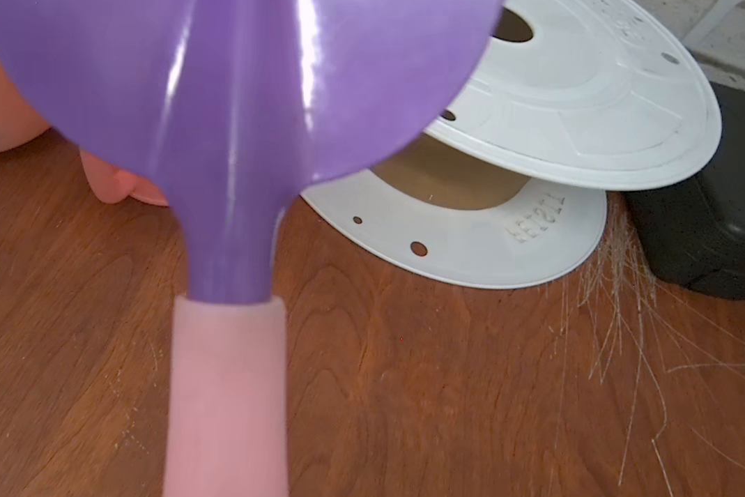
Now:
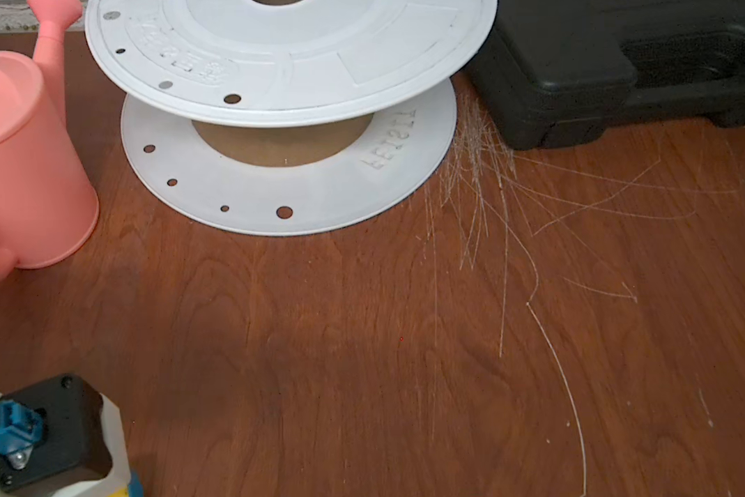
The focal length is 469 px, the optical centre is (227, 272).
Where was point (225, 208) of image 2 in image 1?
[358, 219]
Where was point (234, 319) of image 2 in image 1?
[350, 339]
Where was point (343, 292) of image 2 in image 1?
[467, 355]
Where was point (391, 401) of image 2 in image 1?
[502, 489]
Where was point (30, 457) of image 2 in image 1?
moved
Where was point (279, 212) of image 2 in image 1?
[414, 246]
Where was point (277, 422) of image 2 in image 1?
[380, 467]
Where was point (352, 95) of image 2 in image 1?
[573, 163]
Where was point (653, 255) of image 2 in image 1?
out of view
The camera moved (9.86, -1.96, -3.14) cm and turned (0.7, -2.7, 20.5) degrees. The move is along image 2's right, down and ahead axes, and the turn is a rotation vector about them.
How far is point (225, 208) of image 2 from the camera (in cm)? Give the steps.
Match in image 1: (358, 219)
Lens distortion: small
Corrected for the turn = (358, 219) rotated by (-0.7, 2.7, -20.5) degrees = (355, 177)
Parallax in x = 355 - 225 = 130 px
Pixels from centre = 355 - 227 = 128 px
Depth = (focal length * move right - pixels from centre * move ahead) / parallax = (469 * 9.86 - 128 * (-3.14)) / 130 = (4624.34 - (-401.92)) / 130 = 5026.26 / 130 = 38.7 cm
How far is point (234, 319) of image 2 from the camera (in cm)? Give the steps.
Match in image 1: (350, 339)
Lens distortion: small
Corrected for the turn = (350, 339) rotated by (-0.7, 2.7, -20.5) degrees = (391, 294)
Parallax in x = 391 - 234 = 157 px
Pixels from centre = 391 - 227 = 164 px
Depth = (focal length * move right - pixels from centre * move ahead) / parallax = (469 * 9.86 - 164 * (-3.14)) / 157 = (4624.34 - (-514.96)) / 157 = 5139.3 / 157 = 32.7 cm
